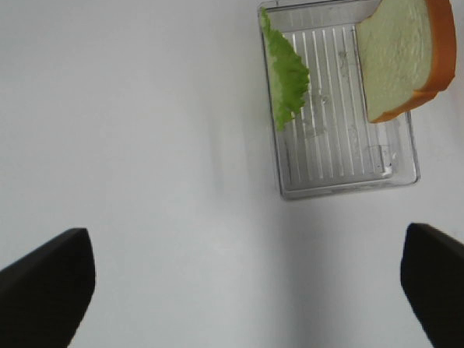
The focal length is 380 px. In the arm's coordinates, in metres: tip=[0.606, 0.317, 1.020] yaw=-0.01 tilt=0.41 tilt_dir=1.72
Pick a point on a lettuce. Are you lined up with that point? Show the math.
Lettuce: pixel (288, 73)
Where the gripper would land: (259, 192)
Error right in the image ≈ 0.029 m
Error up in the image ≈ 0.125 m
Image right, in the arm's axes = (cos(yaw), sin(yaw)) = (cos(-0.01), sin(-0.01)) = (1.000, -0.010)
Image up, in the arm's axes = (-sin(yaw), cos(yaw)) = (0.010, 1.000)
Move = error right × image right + error up × image up = 0.029 × (1.000, -0.010) + 0.125 × (0.010, 1.000) = (0.030, 0.125) m
New position = tip + move = (0.606, 0.317) + (0.030, 0.125) = (0.636, 0.442) m
Distance to move = √(0.030² + 0.125²) = 0.129 m
Lined up (within 0.02 m)? 0.129 ≥ 0.02, so no
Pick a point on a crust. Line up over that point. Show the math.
Crust: pixel (441, 75)
Where the gripper would land: (259, 192)
Error right in the image ≈ 0.134 m
Error up in the image ≈ 0.096 m
Image right, in the arm's axes = (cos(yaw), sin(yaw)) = (cos(-0.01), sin(-0.01)) = (1.000, -0.010)
Image up, in the arm's axes = (-sin(yaw), cos(yaw)) = (0.010, 1.000)
Move = error right × image right + error up × image up = 0.134 × (1.000, -0.010) + 0.096 × (0.010, 1.000) = (0.135, 0.095) m
New position = tip + move = (0.606, 0.317) + (0.135, 0.095) = (0.741, 0.412) m
Distance to move = √(0.135² + 0.095²) = 0.165 m
Lined up to begin with (within 0.02 m)? 0.165 ≥ 0.02, so no
